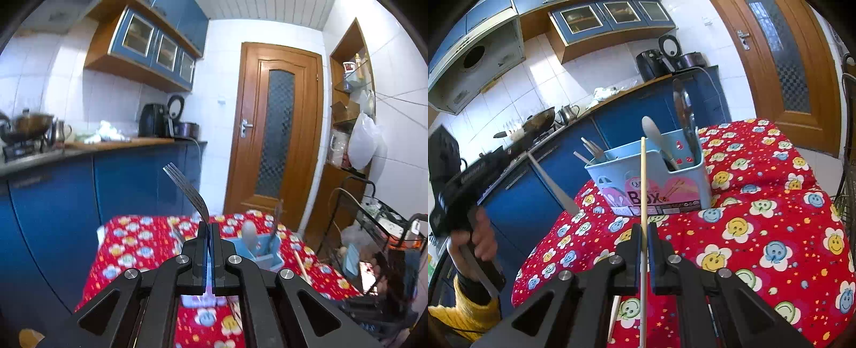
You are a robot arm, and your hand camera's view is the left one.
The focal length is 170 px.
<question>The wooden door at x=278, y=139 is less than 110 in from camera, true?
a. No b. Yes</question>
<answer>b</answer>
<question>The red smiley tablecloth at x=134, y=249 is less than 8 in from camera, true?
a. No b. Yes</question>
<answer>a</answer>
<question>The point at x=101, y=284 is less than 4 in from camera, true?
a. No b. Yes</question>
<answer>a</answer>
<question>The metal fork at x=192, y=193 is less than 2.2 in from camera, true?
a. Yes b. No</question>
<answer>b</answer>
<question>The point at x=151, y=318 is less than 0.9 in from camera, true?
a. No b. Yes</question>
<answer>a</answer>
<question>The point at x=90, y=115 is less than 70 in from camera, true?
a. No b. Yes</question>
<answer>b</answer>
